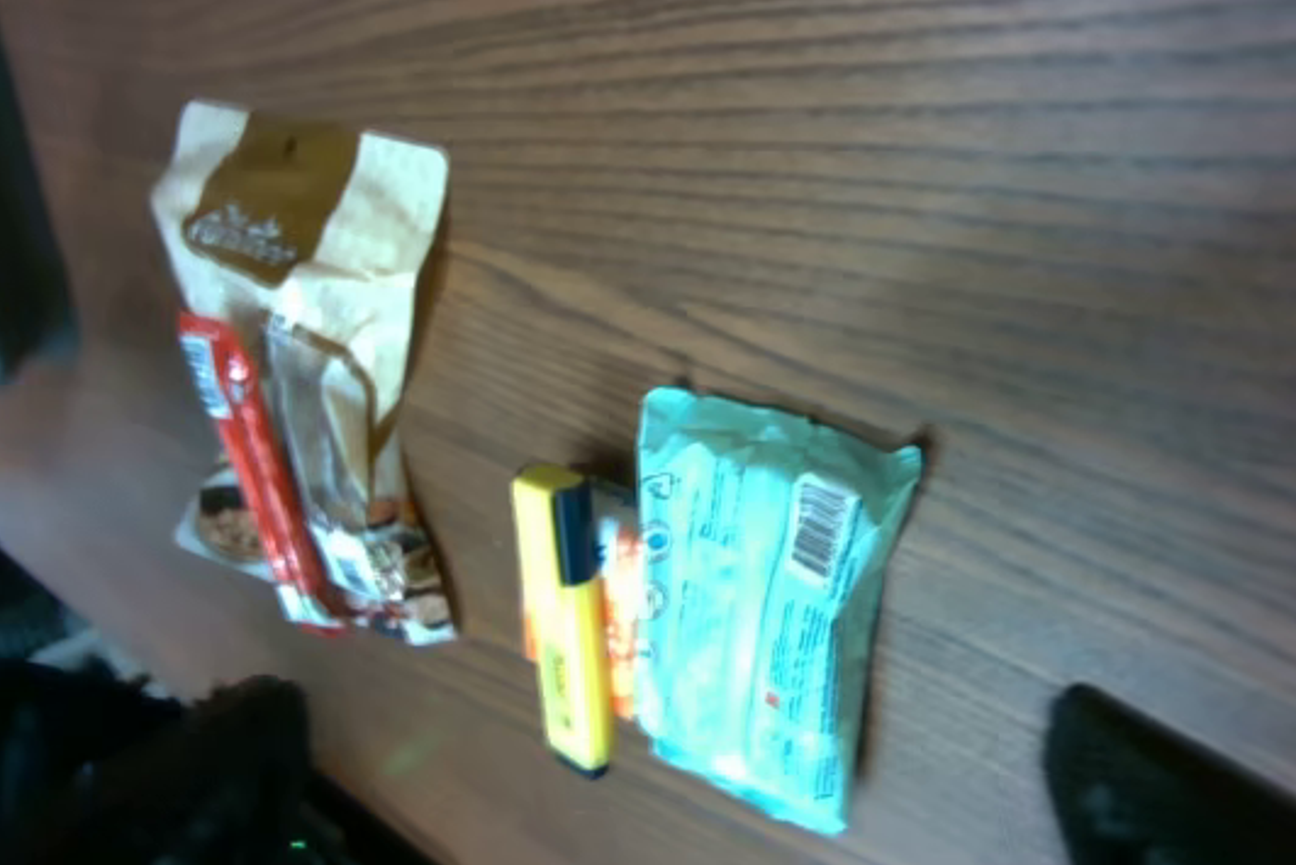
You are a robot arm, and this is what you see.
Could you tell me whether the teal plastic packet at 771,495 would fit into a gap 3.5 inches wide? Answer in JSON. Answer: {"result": true}
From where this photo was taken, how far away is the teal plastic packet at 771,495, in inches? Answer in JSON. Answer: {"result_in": 8.3}
